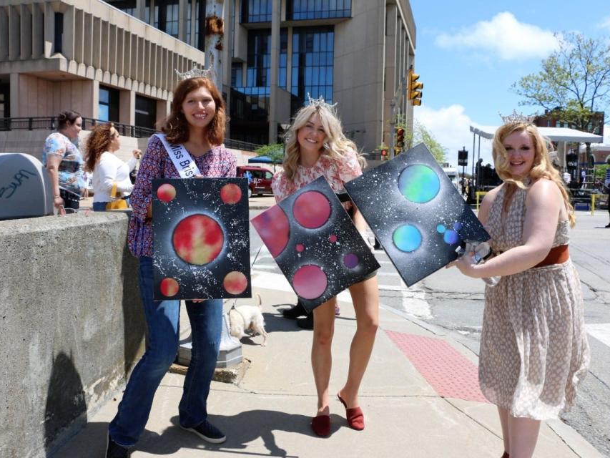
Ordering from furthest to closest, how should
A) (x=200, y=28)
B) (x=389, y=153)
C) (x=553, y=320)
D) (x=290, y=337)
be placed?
(x=200, y=28)
(x=389, y=153)
(x=290, y=337)
(x=553, y=320)

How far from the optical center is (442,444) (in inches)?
127

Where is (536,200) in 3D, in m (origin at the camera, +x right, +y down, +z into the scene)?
(1.03, -0.13, 2.49)

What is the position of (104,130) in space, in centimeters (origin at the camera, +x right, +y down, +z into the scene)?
(-204, -100, 570)

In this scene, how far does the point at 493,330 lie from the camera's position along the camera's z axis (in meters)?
2.76

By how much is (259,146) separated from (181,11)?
19161 millimetres

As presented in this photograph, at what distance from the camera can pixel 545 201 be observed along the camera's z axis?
2.47m

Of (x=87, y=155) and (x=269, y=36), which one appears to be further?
(x=269, y=36)

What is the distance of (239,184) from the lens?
279cm

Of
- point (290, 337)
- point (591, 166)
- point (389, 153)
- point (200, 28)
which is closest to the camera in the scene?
point (290, 337)

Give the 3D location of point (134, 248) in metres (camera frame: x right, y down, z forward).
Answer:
(-0.87, 0.10, 2.85)

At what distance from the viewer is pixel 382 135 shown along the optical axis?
68.4m

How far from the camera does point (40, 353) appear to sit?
8.75 feet

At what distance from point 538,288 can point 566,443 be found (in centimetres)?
136

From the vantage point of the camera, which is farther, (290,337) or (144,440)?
(290,337)

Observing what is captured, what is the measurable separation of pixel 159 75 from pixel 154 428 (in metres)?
52.7

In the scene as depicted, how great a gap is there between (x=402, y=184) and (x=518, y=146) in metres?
0.58

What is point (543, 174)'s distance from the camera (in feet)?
8.47

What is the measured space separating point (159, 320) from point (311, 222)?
0.92m

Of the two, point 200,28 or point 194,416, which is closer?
point 194,416

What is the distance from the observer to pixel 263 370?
14.6 ft

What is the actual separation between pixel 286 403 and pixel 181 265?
1.53 meters

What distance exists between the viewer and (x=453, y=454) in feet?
10.2
